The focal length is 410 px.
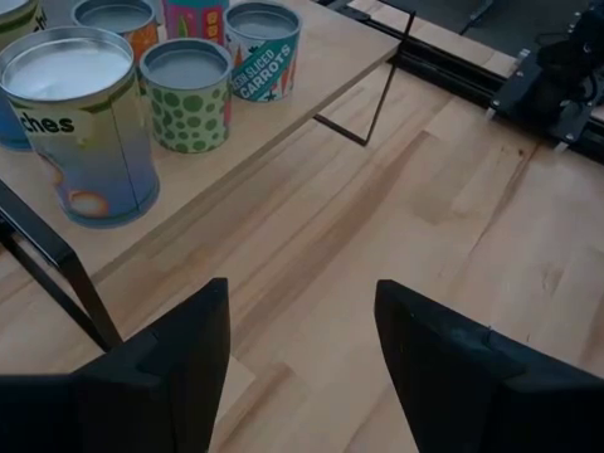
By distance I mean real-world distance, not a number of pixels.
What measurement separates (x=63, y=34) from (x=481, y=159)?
527mm

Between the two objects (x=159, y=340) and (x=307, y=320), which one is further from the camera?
(x=307, y=320)

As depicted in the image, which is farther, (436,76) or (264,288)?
(436,76)

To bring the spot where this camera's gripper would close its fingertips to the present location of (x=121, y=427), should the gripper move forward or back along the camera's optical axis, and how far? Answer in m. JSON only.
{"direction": "back", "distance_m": 0.069}

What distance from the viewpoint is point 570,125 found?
1.980ft

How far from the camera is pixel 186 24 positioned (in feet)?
1.161

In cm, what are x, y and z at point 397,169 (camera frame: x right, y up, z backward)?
(12.4, 7.5, -54.7)

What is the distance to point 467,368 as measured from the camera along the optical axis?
68 mm

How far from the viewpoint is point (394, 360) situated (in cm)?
9.5

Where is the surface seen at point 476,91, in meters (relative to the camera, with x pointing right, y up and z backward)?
(0.269, 0.210, -0.653)

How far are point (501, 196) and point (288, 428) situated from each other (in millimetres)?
393

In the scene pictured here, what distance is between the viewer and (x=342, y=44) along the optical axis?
42.8 cm

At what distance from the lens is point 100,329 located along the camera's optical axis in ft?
0.891

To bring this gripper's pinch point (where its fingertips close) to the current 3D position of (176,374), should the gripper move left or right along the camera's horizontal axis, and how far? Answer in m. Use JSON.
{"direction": "left", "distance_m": 0.020}

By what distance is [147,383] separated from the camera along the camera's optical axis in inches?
2.04

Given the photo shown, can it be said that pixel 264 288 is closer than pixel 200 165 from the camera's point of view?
No

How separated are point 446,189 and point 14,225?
0.471 metres

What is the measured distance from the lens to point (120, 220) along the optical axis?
25.5cm

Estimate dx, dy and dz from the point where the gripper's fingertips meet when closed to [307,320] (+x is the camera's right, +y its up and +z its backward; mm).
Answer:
(3, -71, -289)

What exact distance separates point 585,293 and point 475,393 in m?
0.491

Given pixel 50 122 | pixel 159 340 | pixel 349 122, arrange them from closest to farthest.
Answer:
pixel 159 340 → pixel 50 122 → pixel 349 122

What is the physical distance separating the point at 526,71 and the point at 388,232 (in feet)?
1.336

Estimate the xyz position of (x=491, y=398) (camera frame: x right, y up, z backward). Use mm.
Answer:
(28, -26, -63)

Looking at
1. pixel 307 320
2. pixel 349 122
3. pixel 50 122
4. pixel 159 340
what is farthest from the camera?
pixel 349 122

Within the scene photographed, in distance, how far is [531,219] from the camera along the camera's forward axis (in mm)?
523

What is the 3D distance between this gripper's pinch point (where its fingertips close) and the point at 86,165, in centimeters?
16.7

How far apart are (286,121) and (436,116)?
364mm
